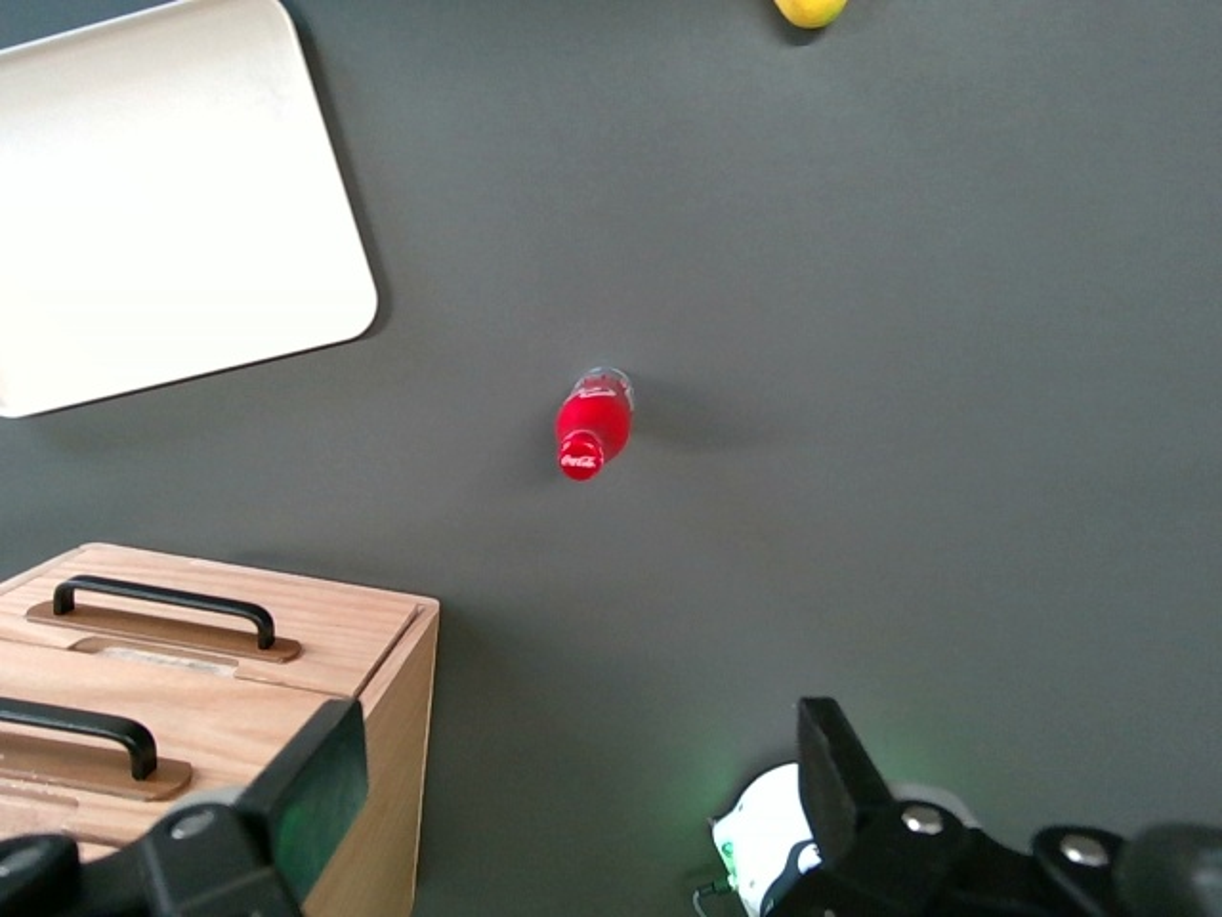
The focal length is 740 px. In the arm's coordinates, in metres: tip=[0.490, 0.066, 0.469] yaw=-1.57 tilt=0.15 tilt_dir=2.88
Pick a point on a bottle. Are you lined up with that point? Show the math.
Bottle: pixel (596, 411)
Going straight down, the gripper lands at: (631, 370)
Error right in the image ≈ -0.022 m
Error up in the image ≈ -0.012 m
Image right, in the arm's axes = (cos(yaw), sin(yaw)) = (cos(-1.57), sin(-1.57)) = (0.001, -1.000)
Image up, in the arm's axes = (-sin(yaw), cos(yaw)) = (1.000, 0.001)
Move = error right * image right + error up * image up = -0.022 * (0.001, -1.000) + (-0.012) * (1.000, 0.001) = (-0.012, 0.022) m
New position = tip + move = (0.490, 0.066) + (-0.012, 0.022) = (0.478, 0.088) m
Distance to move = sqrt((-0.012)^2 + 0.022^2) = 0.025 m
Lined up (within 0.02 m)? 0.025 >= 0.02, so no
